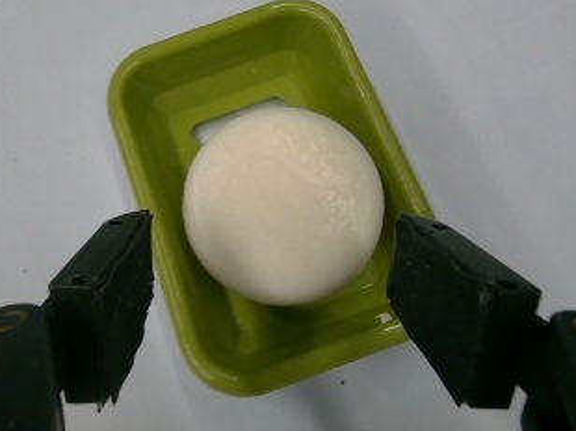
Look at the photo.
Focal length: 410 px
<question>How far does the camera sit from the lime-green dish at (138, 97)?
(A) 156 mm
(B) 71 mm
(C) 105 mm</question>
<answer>(A)</answer>
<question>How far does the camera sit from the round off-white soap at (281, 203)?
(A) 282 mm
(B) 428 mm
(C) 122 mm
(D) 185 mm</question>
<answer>(C)</answer>
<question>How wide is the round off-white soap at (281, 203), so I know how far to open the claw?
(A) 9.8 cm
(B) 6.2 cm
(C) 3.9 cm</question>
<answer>(B)</answer>
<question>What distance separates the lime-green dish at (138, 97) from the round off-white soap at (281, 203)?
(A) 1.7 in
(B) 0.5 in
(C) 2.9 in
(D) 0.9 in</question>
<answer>(C)</answer>
